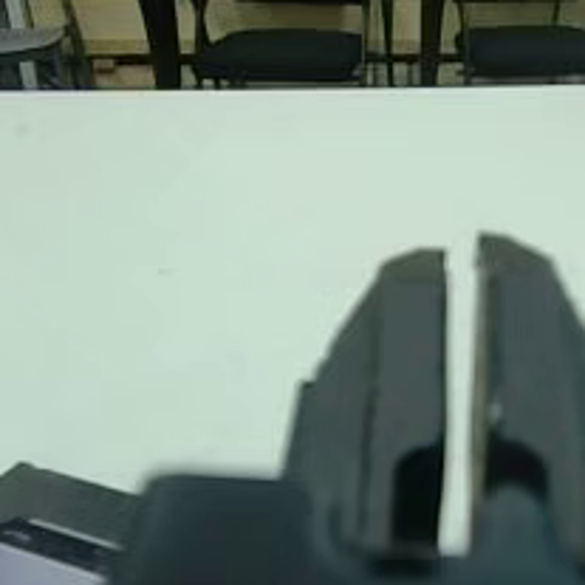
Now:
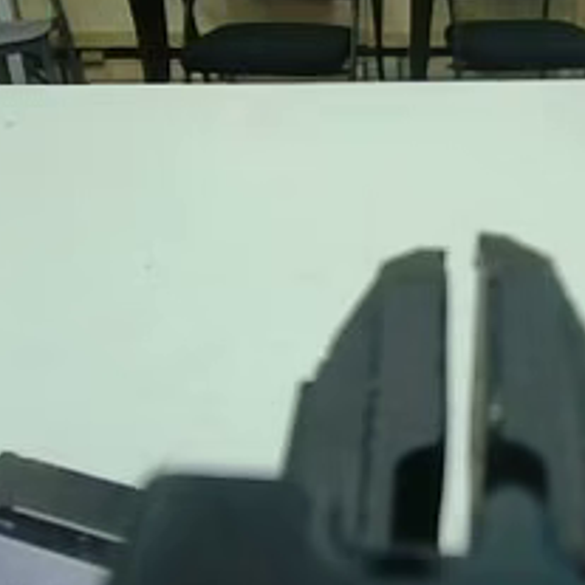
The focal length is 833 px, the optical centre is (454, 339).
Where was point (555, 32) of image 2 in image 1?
[565, 38]
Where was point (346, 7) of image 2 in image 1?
[356, 13]
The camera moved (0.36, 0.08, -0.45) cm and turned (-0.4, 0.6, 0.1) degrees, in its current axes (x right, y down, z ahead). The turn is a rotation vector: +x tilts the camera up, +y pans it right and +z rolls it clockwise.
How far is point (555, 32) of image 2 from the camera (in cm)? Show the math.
Same point in image 1: (565, 38)
Lens distortion: small
With the camera's turn undone = (565, 38) rotated by (0.4, -0.6, -0.1) degrees = (556, 32)
Parallax in x = 556 − 555 = 1 px, too small to triangulate
Estimated depth ≈ 237.6 cm
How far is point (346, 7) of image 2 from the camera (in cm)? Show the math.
Same point in image 1: (356, 13)
Lens distortion: small
With the camera's turn undone = (356, 13) rotated by (0.4, -0.6, -0.1) degrees = (346, 6)
Parallax in y = 6 − 7 = -1 px, too small to triangulate
Estimated depth ≈ 246.1 cm
